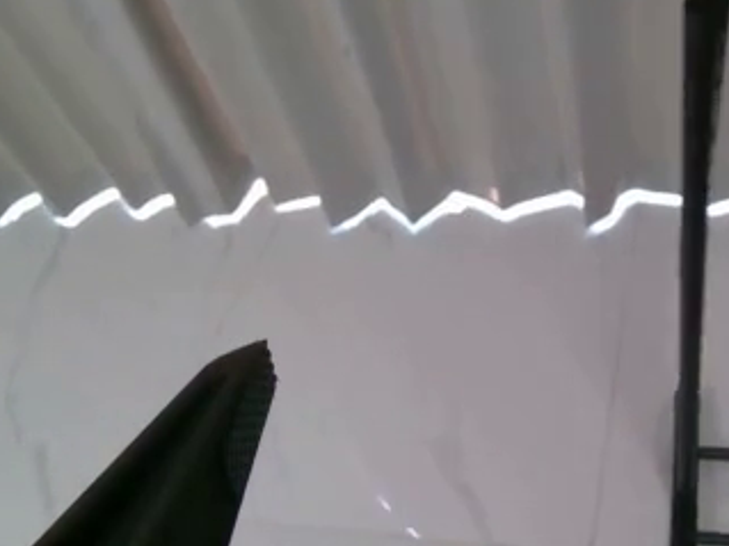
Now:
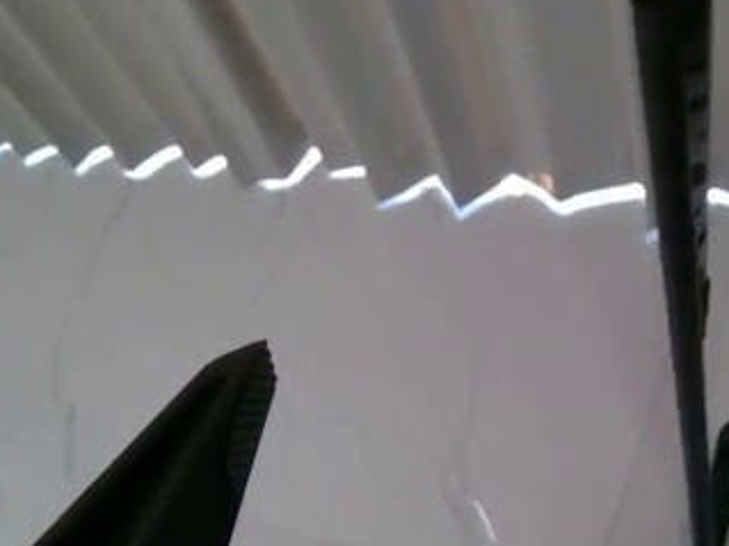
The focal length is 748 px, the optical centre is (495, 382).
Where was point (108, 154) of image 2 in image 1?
[37, 202]
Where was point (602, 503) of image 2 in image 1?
[587, 458]
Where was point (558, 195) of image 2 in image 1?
[502, 204]
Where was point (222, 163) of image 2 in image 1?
[168, 201]
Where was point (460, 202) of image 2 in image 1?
[412, 219]
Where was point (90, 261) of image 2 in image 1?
[32, 307]
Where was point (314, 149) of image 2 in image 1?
[260, 183]
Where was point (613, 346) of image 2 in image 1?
[571, 328]
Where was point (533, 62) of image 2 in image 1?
[477, 90]
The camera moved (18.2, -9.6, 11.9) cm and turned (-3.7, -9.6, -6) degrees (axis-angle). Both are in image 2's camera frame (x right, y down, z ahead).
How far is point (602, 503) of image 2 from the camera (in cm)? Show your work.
In image 1: (587, 458)
Lens distortion: small
Corrected for the turn = (587, 458) rotated by (3.7, 9.6, 6) degrees = (711, 427)
Disparity in x = 711 − 602 = 109 px
Pixels from centre = 711 − 495 = 216 px
Depth = (focal length × move right − pixels from centre × move ahead) ÷ disparity = (748 × 18.2 − 216 × 11.9) ÷ 109 = (13613.6 − 2570.4) ÷ 109 = 11043.2 ÷ 109 = 101.3 cm
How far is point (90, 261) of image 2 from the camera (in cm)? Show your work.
In image 1: (32, 307)
Lens distortion: small
Corrected for the turn = (32, 307) rotated by (3.7, 9.6, 6) degrees = (198, 227)
Disparity in x = 198 − 90 = 108 px
Pixels from centre = 198 − 495 = -297 px
Depth = (focal length × move right − pixels from centre × move ahead) ÷ disparity = (748 × 18.2 − (-297) × 11.9) ÷ 108 = (13613.6 − (-3534.3)) ÷ 108 = 17147.9 ÷ 108 = 158.8 cm
